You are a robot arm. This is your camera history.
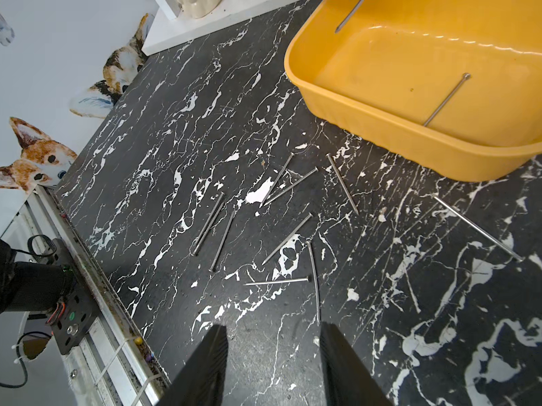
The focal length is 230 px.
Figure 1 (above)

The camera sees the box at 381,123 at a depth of 19.5 centimetres.
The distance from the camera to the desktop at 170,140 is 40.2 centimetres.
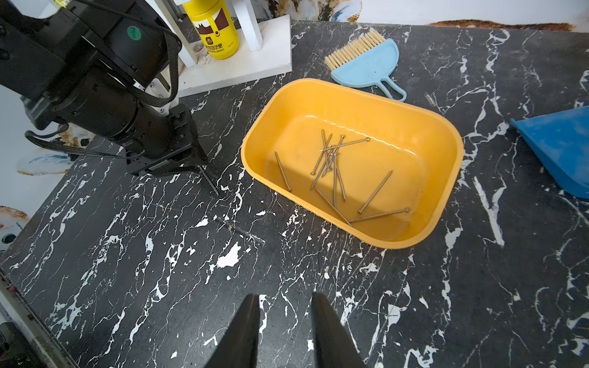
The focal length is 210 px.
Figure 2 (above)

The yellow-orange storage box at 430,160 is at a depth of 26.7 centimetres.
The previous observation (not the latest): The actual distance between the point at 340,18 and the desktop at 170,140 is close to 30.8 centimetres.
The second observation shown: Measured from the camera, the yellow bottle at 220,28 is 40.1 centimetres away.
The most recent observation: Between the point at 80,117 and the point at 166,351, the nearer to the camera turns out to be the point at 80,117.
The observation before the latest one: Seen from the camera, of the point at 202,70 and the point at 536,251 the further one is the point at 202,70.
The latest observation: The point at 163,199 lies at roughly 37.3 centimetres from the camera.
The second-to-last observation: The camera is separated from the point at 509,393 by 15.1 centimetres.
